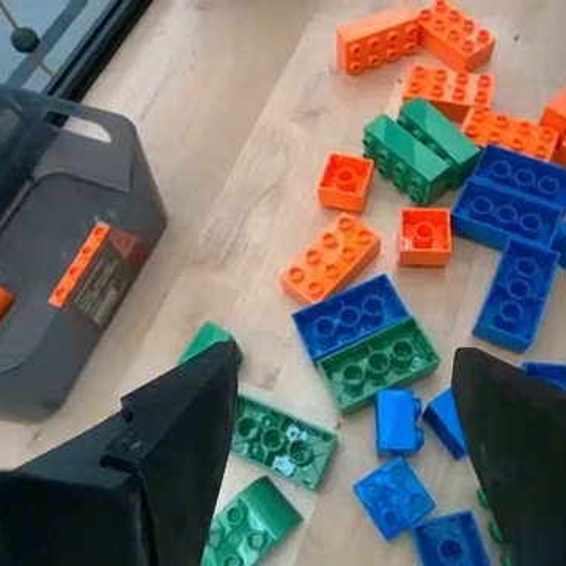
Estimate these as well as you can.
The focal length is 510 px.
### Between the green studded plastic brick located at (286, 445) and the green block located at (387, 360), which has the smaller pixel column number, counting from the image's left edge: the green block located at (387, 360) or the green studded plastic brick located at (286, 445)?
The green studded plastic brick.

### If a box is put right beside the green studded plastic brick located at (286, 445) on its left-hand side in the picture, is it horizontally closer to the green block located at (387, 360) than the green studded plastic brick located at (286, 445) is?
No.

